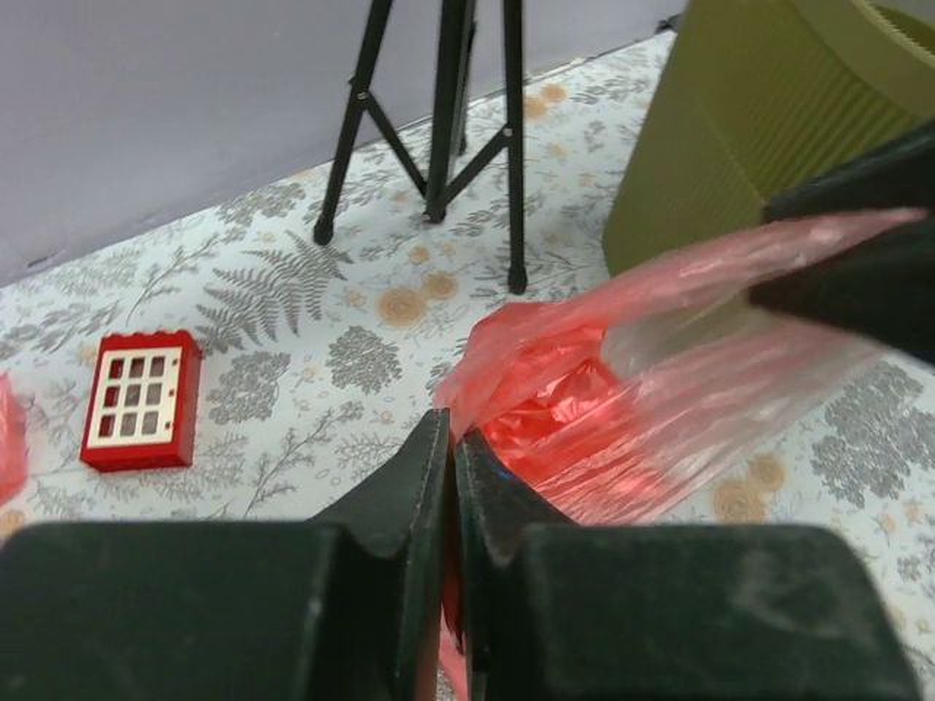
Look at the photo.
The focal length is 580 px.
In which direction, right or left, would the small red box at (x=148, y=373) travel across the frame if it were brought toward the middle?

right

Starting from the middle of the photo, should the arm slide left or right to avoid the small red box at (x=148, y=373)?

right

